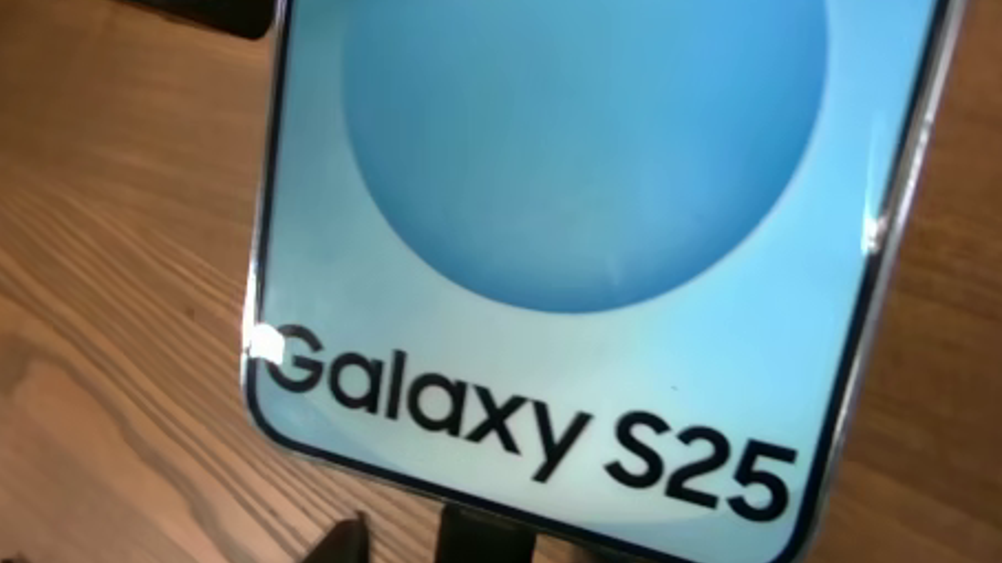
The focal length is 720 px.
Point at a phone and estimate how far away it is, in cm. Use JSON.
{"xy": [612, 82], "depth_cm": 7.6}
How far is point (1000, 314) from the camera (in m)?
0.25
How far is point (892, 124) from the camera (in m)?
0.07
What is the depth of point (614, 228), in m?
0.08
